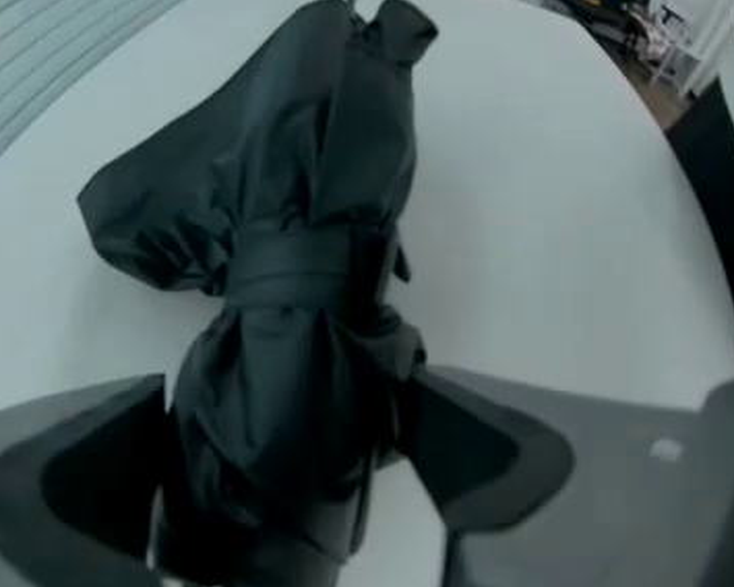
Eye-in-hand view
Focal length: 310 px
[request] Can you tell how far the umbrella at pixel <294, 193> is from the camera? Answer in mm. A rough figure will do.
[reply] The umbrella at pixel <294, 193> sits about 95 mm away.
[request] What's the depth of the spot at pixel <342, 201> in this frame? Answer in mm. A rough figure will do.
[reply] 98 mm, roughly.
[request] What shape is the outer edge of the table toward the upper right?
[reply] It is curved, bending round in a smooth arc.
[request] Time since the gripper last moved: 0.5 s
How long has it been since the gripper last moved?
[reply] It has been 0.5 seconds since the gripper last moved.
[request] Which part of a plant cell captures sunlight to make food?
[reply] The chloroplast
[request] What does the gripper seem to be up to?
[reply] Grasping a folded umbrella
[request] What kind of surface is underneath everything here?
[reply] A smooth white tabletop
